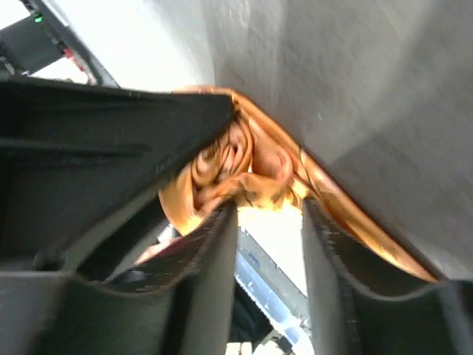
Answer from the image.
fingertip distance (the fabric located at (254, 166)): 19 mm
